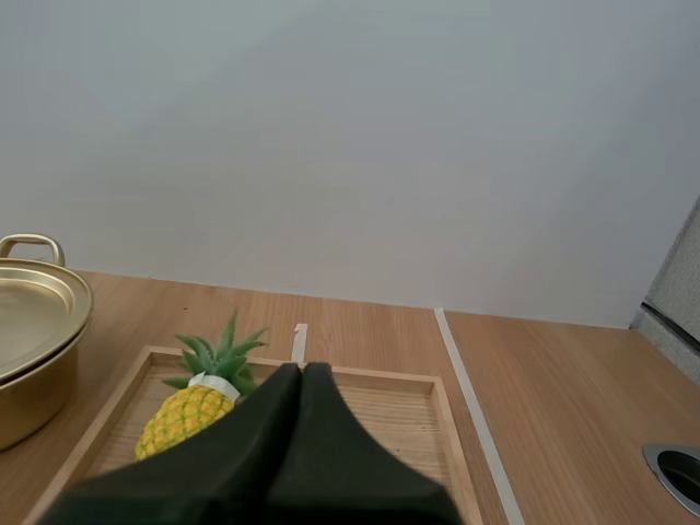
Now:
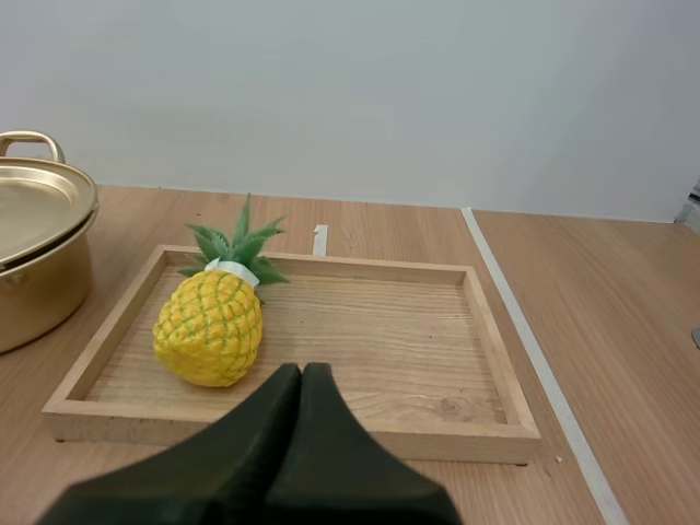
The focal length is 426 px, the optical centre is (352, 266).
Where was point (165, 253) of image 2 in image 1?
[151, 355]
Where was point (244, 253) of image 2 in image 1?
[227, 369]
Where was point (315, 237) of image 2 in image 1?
[295, 337]
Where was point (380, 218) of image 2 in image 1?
[357, 317]
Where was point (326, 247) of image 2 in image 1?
[305, 348]
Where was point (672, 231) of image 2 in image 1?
[627, 338]
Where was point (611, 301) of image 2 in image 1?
[570, 412]
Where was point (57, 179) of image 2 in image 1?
[56, 283]
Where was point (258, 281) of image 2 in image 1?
[239, 394]
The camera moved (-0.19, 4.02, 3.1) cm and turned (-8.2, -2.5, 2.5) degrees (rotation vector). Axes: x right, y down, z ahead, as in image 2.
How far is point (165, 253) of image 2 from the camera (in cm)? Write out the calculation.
Same point in image 1: (151, 355)
Lens distortion: small
Corrected for the turn = (151, 355) rotated by (8.2, 2.5, -2.5) degrees = (180, 300)
Shift in y = 300 - 253 = 47 px
Pixels from centre = 300 - 266 = 34 px
Depth = (focal length · move down - pixels from centre · move ahead) / shift = (426 · 4.02 - 34 · 3.1) / 47 = (1712.52 - 105.4) / 47 = 1607.12 / 47 = 34.2 cm
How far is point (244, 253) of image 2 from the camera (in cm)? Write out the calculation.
Same point in image 1: (227, 369)
Lens distortion: small
Corrected for the turn = (227, 369) rotated by (8.2, 2.5, -2.5) degrees = (253, 310)
Shift in y = 310 - 253 = 57 px
Pixels from centre = 310 - 266 = 44 px
Depth = (focal length · move down - pixels from centre · move ahead) / shift = (426 · 4.02 - 44 · 3.1) / 57 = (1712.52 - 136.4) / 57 = 1576.12 / 57 = 27.7 cm
